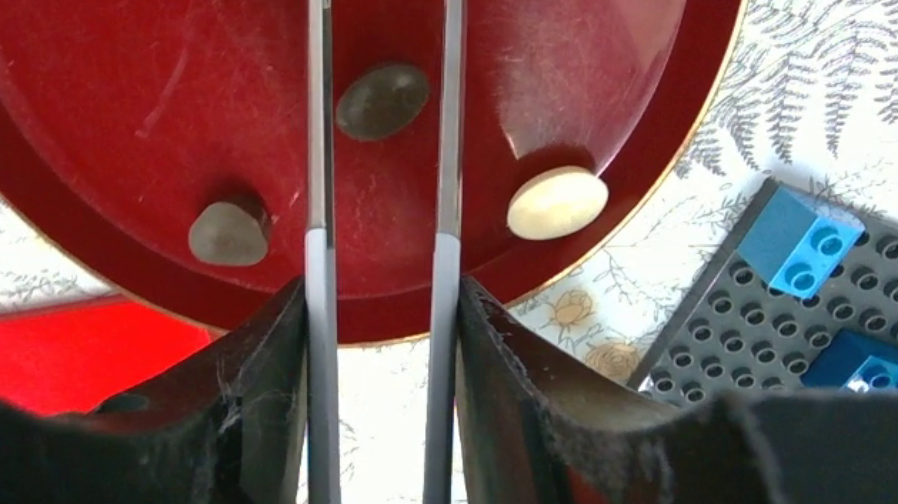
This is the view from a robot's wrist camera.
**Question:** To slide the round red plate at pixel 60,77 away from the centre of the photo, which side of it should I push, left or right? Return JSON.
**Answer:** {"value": "right"}

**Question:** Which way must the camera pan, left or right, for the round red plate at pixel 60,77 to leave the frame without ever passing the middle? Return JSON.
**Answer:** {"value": "right"}

